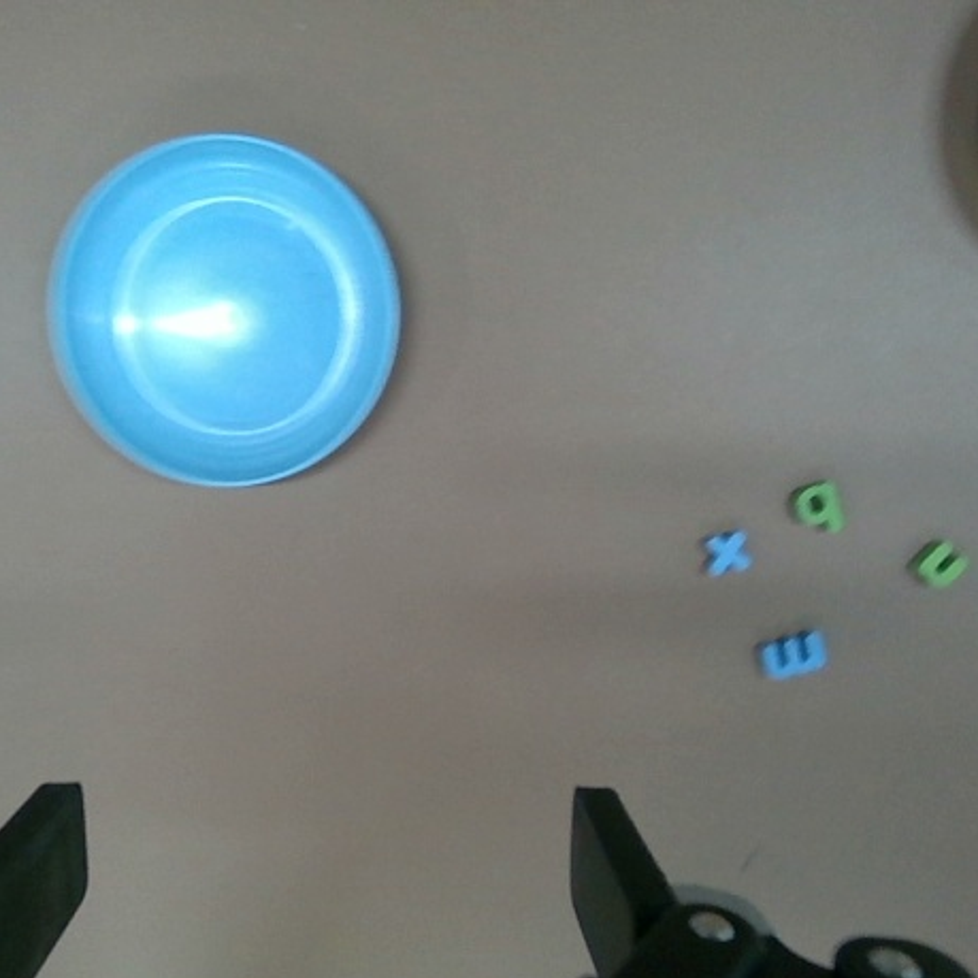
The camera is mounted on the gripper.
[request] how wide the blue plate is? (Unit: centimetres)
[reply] 20.2
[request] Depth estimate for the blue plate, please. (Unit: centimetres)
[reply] 49.4
